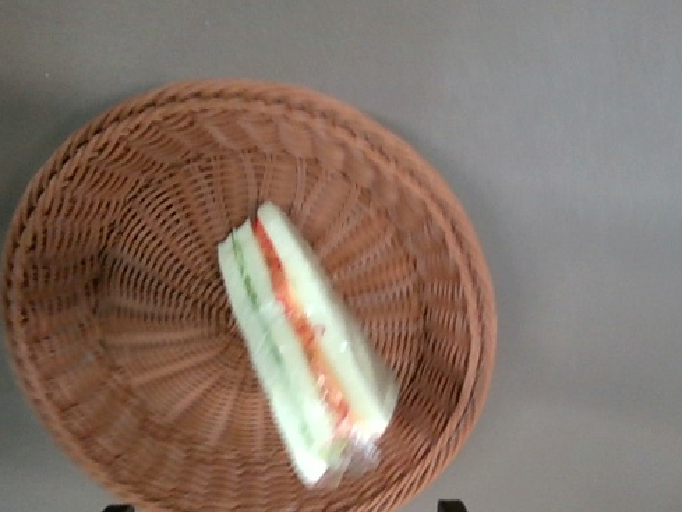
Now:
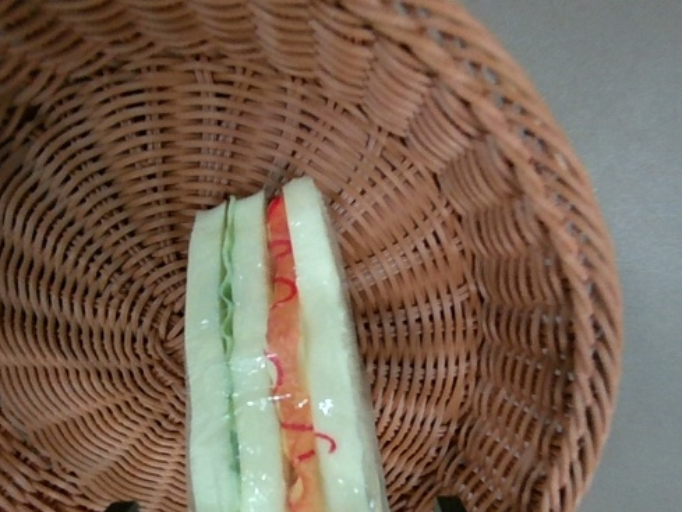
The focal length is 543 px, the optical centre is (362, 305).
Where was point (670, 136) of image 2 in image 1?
[475, 93]
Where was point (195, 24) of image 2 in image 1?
[180, 144]
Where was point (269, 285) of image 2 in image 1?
[267, 265]
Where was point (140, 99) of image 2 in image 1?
[165, 194]
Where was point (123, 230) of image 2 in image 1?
[181, 272]
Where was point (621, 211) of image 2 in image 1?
[467, 148]
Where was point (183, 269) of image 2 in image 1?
[222, 283]
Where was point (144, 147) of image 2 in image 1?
[176, 220]
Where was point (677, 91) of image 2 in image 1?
[466, 67]
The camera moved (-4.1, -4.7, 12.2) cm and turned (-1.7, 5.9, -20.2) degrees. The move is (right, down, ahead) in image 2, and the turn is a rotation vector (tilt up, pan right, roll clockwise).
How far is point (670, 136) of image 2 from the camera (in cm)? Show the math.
Match in image 1: (475, 93)
Lens distortion: small
With the camera's turn undone = (475, 93) rotated by (1.7, -5.9, 20.2) degrees = (487, 122)
Shift in x = 487 - 670 = -183 px
Pixels from centre = 487 - 362 = 125 px
Depth = (focal length * move right - pixels from centre * move ahead) / shift = (543 * (-4.1) - 125 * 12.2) / (-183) = (-2226.3 - 1525) / (-183) = -3751.3 / (-183) = 20.5 cm
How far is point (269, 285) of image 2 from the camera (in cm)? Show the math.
Match in image 1: (267, 265)
Lens distortion: small
With the camera's turn undone = (267, 265) rotated by (1.7, -5.9, 20.2) degrees = (232, 207)
Shift in y = 207 - 285 = -78 px
Pixels from centre = 207 - 305 = -98 px
Depth = (focal length * move down - pixels from centre * move ahead) / shift = (543 * (-4.7) - (-98) * 12.2) / (-78) = (-2552.1 - (-1195.6)) / (-78) = -1356.5 / (-78) = 17.4 cm
